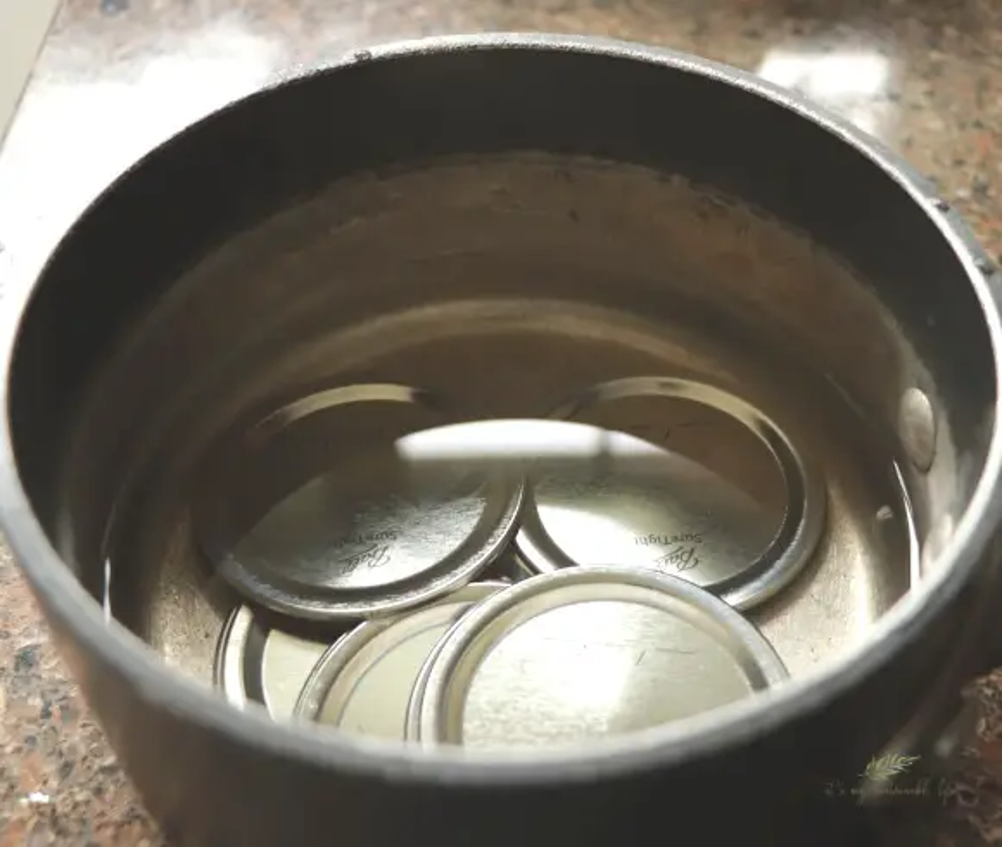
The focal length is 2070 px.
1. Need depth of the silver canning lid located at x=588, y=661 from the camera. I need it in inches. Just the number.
14.7
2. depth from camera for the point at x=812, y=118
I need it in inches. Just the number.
14.4
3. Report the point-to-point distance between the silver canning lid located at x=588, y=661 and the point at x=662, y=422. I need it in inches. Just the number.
3.0
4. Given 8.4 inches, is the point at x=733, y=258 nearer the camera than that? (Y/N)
N
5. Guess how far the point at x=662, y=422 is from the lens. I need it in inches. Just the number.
17.1
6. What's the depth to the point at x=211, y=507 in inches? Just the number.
16.4
